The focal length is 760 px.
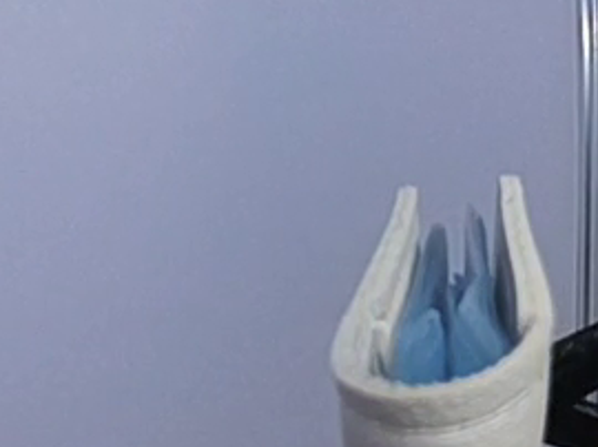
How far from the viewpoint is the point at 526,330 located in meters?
0.058

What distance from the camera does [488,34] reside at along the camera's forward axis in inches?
32.41

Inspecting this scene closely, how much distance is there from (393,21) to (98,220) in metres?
0.360

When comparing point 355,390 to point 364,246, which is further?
point 364,246

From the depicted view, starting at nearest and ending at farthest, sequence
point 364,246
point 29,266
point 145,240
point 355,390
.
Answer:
point 355,390 < point 29,266 < point 145,240 < point 364,246

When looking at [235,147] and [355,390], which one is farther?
[235,147]

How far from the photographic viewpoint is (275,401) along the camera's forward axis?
2.422 ft

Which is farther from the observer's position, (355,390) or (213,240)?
(213,240)

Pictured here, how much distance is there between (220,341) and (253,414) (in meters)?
0.083

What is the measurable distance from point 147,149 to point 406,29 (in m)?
0.302

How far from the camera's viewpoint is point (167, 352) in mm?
684

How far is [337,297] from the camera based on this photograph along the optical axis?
2.498 ft

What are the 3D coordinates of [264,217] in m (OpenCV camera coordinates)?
(-0.033, -0.005, 0.720)

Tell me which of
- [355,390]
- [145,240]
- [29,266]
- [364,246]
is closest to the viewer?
[355,390]

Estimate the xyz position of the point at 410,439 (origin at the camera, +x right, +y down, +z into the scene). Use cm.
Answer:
(0.7, 1.5, 5.1)

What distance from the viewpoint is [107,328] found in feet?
2.157

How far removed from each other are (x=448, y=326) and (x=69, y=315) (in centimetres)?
61.3

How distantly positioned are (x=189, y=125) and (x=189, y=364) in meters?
0.218

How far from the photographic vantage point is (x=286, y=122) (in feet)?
2.368

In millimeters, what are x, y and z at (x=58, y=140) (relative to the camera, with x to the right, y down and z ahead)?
(-207, -69, 626)

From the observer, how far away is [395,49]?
0.768 m

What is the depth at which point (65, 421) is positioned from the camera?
643 mm

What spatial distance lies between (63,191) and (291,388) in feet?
0.965
